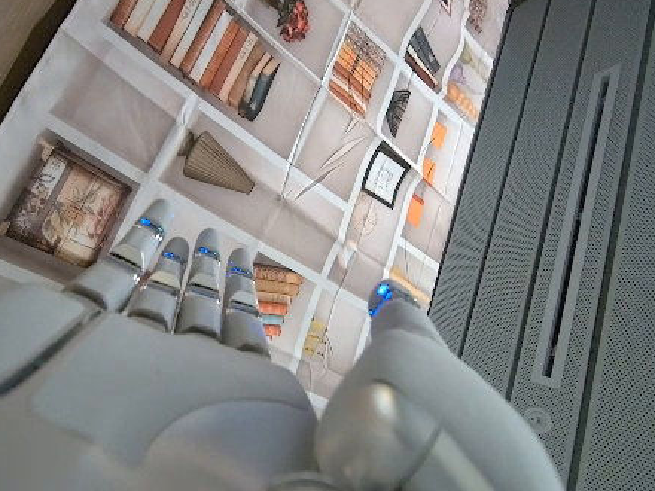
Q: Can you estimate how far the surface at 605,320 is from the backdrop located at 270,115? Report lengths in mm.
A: 1202
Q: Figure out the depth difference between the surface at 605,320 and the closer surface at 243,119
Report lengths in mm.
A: 643
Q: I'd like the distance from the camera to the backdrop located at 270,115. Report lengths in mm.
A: 594
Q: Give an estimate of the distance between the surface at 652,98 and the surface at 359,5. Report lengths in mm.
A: 1231
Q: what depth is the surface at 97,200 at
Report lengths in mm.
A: 429
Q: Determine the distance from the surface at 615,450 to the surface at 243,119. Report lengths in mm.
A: 1270
